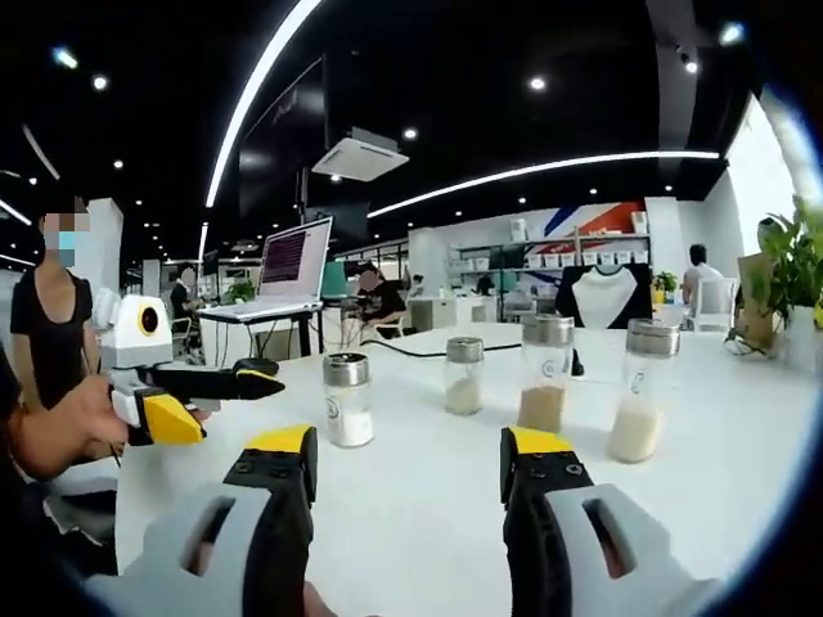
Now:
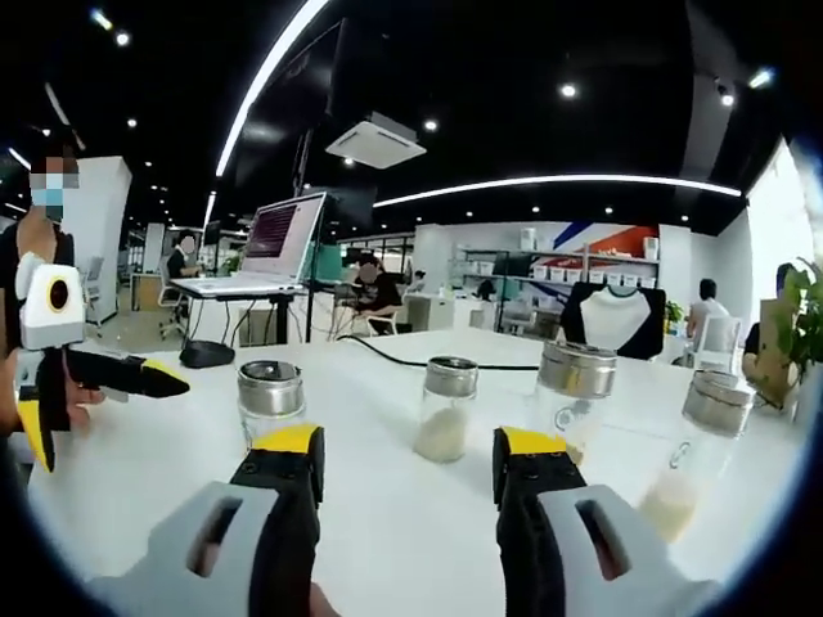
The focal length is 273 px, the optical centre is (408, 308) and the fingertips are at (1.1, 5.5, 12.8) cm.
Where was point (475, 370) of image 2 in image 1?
[481, 345]
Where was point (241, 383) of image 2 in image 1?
[327, 367]
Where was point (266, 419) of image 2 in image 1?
[347, 390]
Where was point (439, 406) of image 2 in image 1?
[457, 377]
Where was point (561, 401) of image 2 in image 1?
[541, 351]
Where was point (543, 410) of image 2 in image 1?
[530, 363]
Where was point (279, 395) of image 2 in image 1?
[355, 371]
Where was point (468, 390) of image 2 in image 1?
[478, 357]
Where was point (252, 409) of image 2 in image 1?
[336, 384]
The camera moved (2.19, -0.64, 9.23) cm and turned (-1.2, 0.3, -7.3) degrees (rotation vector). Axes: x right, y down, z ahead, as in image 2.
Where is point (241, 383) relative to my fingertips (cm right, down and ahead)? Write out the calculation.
Match in image 1: (327, 367)
Lens distortion: too large to triangulate
Depth ≈ 14.0 cm
Right of the camera ≈ -10.3 cm
Down from the camera ≈ 4.6 cm
From the fingertips = (right, down, depth) − fingertips = (-10.3, 4.6, 14.0) − (1.1, 5.5, 12.8) = (-11.4, -0.9, 1.2) cm
Between the fingers? no
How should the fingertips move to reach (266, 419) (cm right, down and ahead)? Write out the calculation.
Match in image 1: (347, 390)
Lens distortion: too large to triangulate
Depth ≈ 13.6 cm
Right of the camera ≈ -8.4 cm
Down from the camera ≈ 6.6 cm
From the fingertips = (right, down, depth) − fingertips = (-8.4, 6.6, 13.6) − (1.1, 5.5, 12.8) = (-9.5, 1.1, 0.8) cm
Between the fingers? no
